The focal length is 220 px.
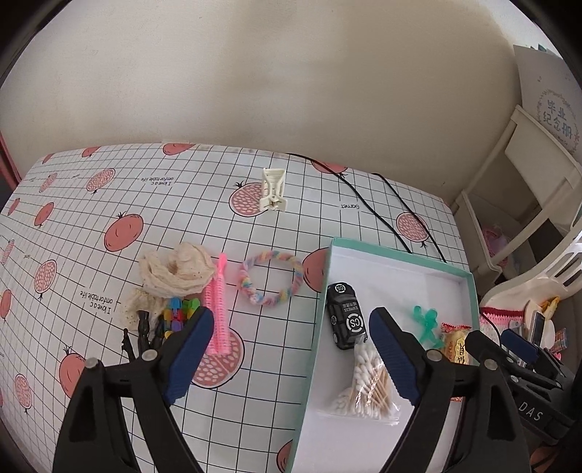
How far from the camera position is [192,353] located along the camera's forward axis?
79 millimetres

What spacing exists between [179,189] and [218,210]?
88 mm

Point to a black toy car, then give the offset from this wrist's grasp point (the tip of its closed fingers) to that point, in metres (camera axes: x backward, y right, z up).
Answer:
(345, 316), offset (-0.074, 0.053, -0.030)

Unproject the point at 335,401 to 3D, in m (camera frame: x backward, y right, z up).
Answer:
(-0.181, 0.045, -0.151)

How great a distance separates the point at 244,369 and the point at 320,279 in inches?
5.22

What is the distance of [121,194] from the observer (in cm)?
29.7

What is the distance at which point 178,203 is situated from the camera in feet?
0.98

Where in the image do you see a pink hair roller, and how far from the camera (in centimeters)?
(218, 306), 20.5 centimeters

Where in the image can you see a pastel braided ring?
[271, 278]

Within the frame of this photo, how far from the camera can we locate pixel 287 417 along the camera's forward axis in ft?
0.56

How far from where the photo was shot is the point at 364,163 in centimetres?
45.3

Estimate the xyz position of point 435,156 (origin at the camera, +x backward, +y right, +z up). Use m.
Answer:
(-0.384, 0.321, 0.205)

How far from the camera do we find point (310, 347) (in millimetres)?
214

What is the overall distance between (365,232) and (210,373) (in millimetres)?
267

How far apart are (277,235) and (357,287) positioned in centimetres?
12.0

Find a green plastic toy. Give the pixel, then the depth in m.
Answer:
[427, 324], 0.225 m

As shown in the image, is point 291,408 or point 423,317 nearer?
point 291,408

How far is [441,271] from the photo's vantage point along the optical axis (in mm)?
266

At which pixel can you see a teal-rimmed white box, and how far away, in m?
(400, 253), 0.264 m

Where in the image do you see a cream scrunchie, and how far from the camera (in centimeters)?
(178,271), 19.3 centimeters

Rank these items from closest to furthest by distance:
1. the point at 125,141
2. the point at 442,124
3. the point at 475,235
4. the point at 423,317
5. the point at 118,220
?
the point at 423,317 → the point at 118,220 → the point at 442,124 → the point at 475,235 → the point at 125,141

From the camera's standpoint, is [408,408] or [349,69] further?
[349,69]

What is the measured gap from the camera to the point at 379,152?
0.42 meters
